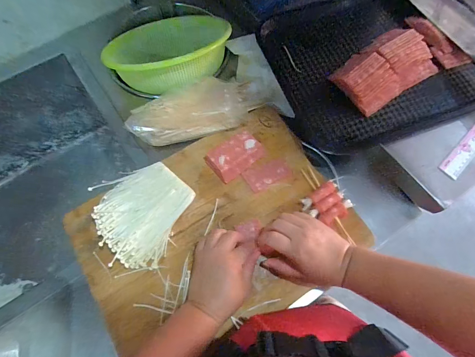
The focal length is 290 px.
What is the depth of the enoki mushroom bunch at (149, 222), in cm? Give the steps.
Endpoints: (164, 164), (109, 266)
True span ≈ 17.4 cm
Span in pixels = √((164 − 109)² + (266 − 164)²) = 116 px
Distance from the camera = focal length × true span / span in pixels = 290 × 17.4 / 116 = 43.5 cm
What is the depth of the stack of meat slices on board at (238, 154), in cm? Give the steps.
Endpoints: (214, 172), (255, 138)
True span ≈ 8.8 cm
Span in pixels = √((255 − 214)² + (172 − 138)²) = 53 px
Distance from the camera = focal length × true span / span in pixels = 290 × 8.8 / 53 = 48.2 cm
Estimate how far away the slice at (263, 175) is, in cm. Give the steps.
Endpoints: (246, 183), (287, 164)
True span ≈ 7.4 cm
Span in pixels = √((287 − 246)² + (183 − 164)²) = 45 px
Distance from the camera = focal length × true span / span in pixels = 290 × 7.4 / 45 = 47.7 cm
